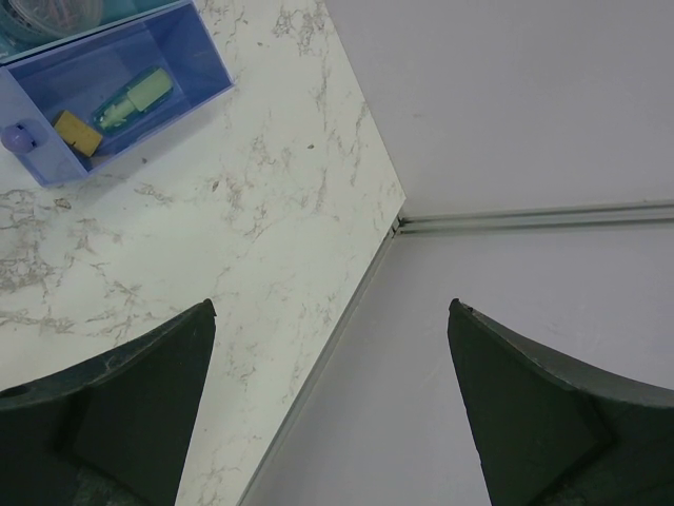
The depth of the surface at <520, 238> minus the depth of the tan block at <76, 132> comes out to 35.7cm.
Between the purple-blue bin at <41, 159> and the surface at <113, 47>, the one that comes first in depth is the purple-blue bin at <41, 159>.
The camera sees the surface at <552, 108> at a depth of 56.0cm.
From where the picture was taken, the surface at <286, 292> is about 53.2cm away.
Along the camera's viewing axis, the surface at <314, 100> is 58.0cm out.
